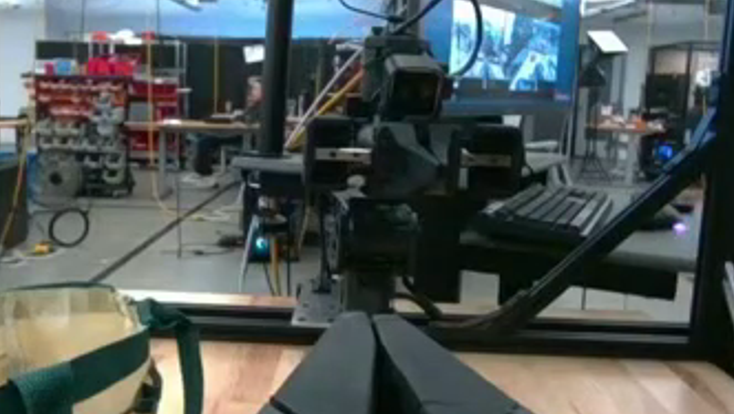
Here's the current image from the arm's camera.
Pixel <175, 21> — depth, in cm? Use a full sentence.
Pixel <175, 21> lies at roughly 466.5cm from the camera.
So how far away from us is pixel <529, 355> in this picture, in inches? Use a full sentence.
The camera sees pixel <529, 355> at a depth of 29.3in.
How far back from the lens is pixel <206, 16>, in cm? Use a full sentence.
Pixel <206, 16> is at a depth of 466.8cm.
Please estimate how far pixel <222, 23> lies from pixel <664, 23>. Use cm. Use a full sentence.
Between pixel <222, 23> and pixel <664, 23>, the distance is 271.7cm.
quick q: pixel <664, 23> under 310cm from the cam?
no
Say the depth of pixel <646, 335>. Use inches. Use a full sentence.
The distance between the lens and pixel <646, 335> is 30.3in.
